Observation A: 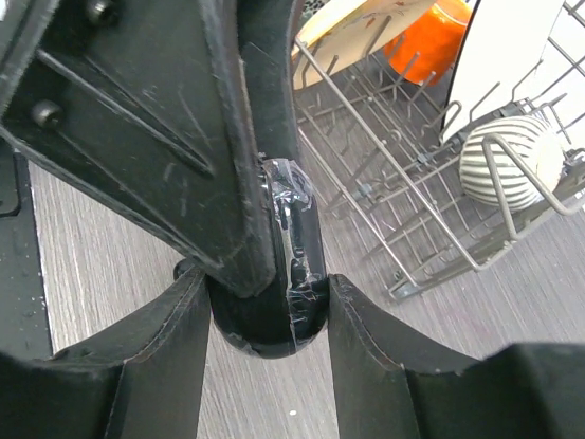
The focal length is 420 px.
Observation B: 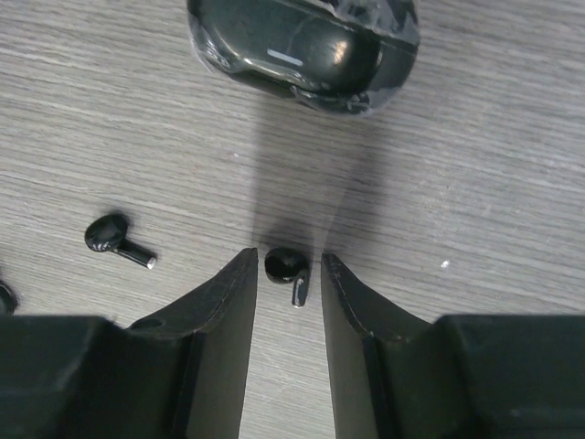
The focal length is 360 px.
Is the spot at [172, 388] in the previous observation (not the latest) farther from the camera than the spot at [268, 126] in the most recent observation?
no
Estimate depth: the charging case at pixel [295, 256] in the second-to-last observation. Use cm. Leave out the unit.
12.6
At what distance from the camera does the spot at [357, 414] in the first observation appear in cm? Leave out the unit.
9.5
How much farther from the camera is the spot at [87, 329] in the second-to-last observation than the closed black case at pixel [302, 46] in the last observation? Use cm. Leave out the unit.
26.1
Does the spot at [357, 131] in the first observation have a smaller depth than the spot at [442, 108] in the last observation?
no
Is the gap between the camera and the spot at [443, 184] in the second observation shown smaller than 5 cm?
no
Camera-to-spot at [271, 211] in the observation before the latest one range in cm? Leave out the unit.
12.6
